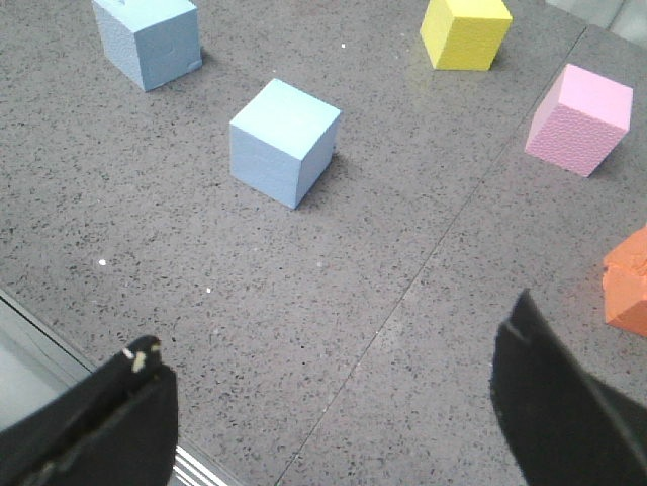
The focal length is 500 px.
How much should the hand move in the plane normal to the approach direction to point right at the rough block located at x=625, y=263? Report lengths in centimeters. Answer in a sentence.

Move the gripper 21.9 centimeters to the right and 8.1 centimeters down.

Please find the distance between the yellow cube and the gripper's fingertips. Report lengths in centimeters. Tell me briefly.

The fingertips are 44.4 centimeters from the yellow cube.

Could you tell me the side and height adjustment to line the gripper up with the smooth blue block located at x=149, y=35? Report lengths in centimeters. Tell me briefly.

You'd go 14.2 centimeters to the left and 7.6 centimeters up.

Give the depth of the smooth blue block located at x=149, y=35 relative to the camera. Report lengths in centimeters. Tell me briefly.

Estimated at 39.9 centimeters.

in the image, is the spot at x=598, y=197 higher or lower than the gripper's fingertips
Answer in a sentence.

In the image, the spot at x=598, y=197 appears higher than the gripper's fingertips.

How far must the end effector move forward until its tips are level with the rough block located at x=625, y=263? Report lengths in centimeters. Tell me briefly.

Looks like 24.1 centimeters.

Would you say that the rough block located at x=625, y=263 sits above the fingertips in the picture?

Yes.

